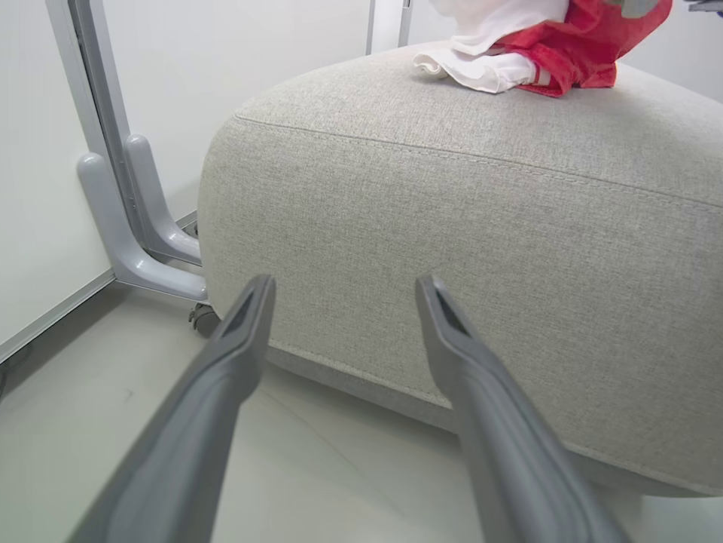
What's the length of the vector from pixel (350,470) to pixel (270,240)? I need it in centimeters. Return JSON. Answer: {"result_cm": 26.8}
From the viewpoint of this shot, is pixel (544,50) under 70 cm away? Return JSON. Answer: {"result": true}
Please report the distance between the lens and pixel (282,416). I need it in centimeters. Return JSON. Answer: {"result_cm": 44.8}
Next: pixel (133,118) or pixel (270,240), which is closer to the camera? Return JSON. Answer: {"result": "pixel (270,240)"}
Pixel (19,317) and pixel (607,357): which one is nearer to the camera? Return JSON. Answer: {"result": "pixel (607,357)"}
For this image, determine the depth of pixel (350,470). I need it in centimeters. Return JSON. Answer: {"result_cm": 40.6}
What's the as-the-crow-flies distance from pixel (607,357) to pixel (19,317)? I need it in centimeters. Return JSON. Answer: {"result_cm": 58.7}
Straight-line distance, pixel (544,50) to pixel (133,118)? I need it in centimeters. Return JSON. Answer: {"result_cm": 51.4}
